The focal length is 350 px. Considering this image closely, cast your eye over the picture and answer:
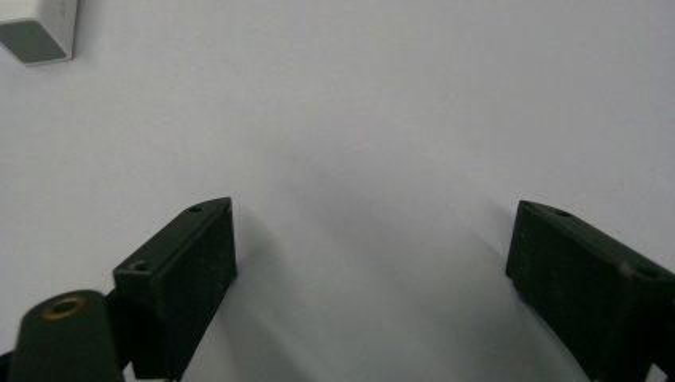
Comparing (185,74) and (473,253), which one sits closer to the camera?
(473,253)

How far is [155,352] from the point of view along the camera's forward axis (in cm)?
6.0

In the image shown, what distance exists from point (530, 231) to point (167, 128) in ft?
0.394

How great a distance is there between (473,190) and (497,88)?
0.161ft

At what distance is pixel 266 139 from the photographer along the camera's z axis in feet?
0.405

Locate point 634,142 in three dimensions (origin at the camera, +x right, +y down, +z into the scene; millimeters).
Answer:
(106, -17, 122)

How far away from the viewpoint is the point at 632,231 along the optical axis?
0.348ft

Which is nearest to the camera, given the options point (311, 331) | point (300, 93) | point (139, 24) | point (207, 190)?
point (311, 331)

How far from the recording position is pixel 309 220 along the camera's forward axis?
4.26 inches

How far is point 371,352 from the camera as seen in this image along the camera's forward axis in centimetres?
9.0

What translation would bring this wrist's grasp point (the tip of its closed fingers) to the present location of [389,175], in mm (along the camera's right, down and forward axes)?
(9, -11, 4)

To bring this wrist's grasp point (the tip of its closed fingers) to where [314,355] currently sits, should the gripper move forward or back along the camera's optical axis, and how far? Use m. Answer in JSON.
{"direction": "back", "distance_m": 0.022}

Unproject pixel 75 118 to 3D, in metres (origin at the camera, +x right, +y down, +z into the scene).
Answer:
(-0.098, -0.027, 0.128)

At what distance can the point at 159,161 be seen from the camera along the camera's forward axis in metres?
0.119

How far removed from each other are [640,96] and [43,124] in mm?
226

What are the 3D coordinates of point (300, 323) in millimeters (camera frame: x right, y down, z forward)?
(-10, 36, 94)

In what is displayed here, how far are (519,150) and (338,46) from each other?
83 mm

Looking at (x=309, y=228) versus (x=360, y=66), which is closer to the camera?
(x=309, y=228)

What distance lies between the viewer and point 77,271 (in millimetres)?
101

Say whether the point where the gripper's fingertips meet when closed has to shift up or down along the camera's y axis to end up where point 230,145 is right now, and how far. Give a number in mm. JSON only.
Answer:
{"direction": "up", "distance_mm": 22}

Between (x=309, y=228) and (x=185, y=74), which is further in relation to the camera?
(x=185, y=74)

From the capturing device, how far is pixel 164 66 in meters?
0.141

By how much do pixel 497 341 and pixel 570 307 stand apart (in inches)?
1.26

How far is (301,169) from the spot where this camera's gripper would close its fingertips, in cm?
2.5

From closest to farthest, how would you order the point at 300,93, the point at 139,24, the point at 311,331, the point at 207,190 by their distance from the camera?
the point at 311,331 → the point at 207,190 → the point at 300,93 → the point at 139,24

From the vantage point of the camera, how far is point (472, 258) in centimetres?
10.2

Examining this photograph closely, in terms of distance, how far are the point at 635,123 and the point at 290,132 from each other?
12.7cm
